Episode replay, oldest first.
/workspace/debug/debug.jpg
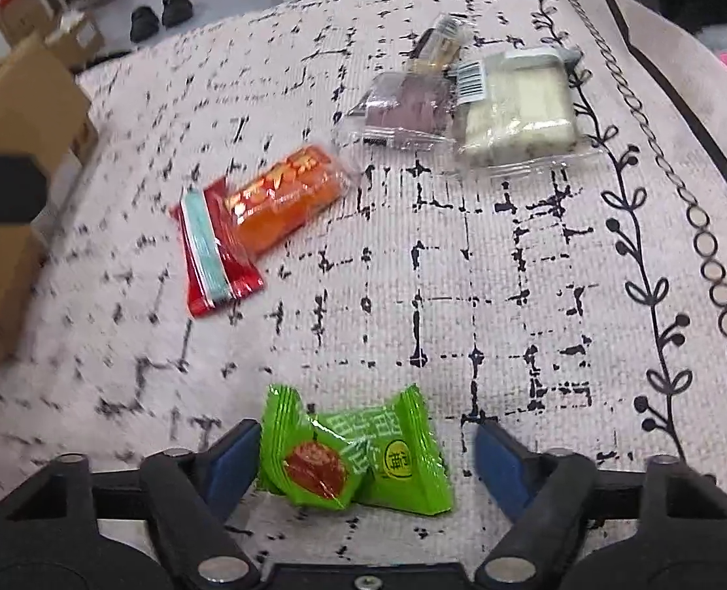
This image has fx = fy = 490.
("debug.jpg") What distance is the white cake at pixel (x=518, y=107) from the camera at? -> That's 18.6 cm.
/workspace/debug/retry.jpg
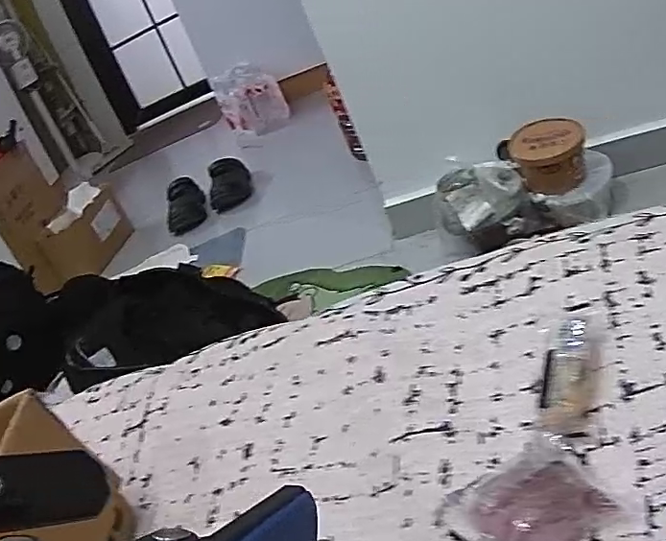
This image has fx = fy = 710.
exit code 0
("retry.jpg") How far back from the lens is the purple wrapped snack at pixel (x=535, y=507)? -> The camera is 22.8 cm from the purple wrapped snack at pixel (x=535, y=507).
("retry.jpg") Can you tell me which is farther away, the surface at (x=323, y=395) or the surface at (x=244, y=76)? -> The surface at (x=244, y=76), it's more distant.
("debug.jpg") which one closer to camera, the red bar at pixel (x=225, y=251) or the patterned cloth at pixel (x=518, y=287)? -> The patterned cloth sits closer.
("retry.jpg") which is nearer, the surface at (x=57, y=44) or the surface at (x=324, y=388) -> Going with the surface at (x=324, y=388).
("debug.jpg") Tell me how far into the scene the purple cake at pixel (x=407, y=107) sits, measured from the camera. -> 19.6 cm or so.
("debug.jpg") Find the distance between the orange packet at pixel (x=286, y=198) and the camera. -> The depth is 19.8 cm.
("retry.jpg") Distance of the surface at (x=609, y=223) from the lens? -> 37.4 cm from the camera.
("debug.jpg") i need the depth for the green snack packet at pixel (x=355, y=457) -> 12.6 cm from the camera.
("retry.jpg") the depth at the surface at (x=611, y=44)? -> Roughly 116.0 cm from the viewpoint.
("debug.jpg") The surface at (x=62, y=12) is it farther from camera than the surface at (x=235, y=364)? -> yes
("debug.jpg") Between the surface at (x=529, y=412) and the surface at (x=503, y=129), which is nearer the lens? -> The surface at (x=529, y=412) is closer to the camera.
